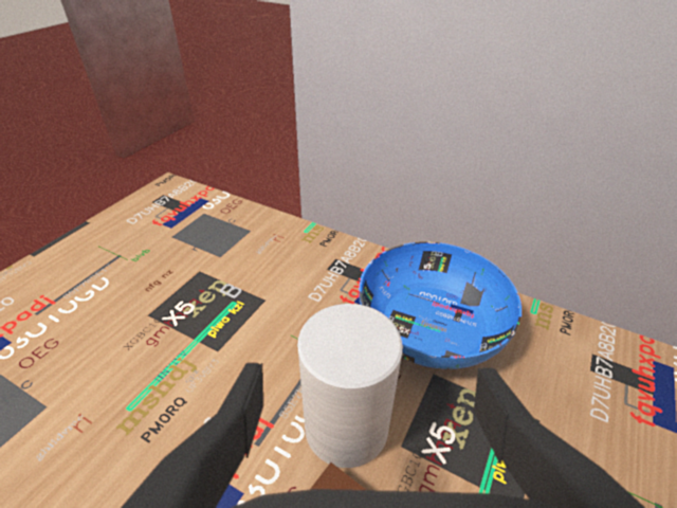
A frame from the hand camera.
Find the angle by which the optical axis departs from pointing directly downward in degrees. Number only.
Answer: 49
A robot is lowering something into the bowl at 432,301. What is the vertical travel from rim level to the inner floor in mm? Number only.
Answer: 32
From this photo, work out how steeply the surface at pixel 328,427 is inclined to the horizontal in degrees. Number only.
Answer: 90
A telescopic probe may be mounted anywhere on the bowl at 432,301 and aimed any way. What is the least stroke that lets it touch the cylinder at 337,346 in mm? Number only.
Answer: 22
